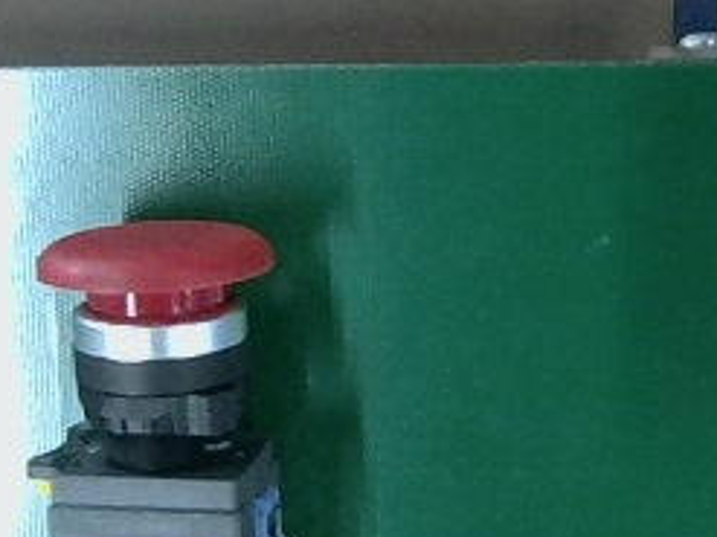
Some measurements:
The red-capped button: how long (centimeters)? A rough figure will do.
Physically, the red-capped button is about 4 centimeters in length.
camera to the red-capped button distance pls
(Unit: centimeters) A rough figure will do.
The distance between the camera and the red-capped button comes out to 22 centimeters.
